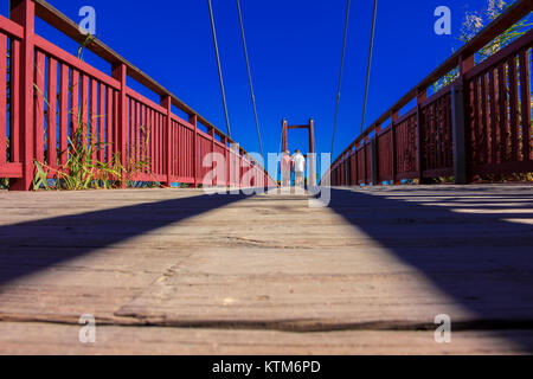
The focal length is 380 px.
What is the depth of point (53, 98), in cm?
273.5
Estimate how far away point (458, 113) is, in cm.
354.0
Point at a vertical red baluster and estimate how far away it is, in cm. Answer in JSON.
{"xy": [39, 106], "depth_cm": 263.2}
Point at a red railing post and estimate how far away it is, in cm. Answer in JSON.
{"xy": [121, 117], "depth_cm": 352.5}
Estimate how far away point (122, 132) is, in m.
3.552
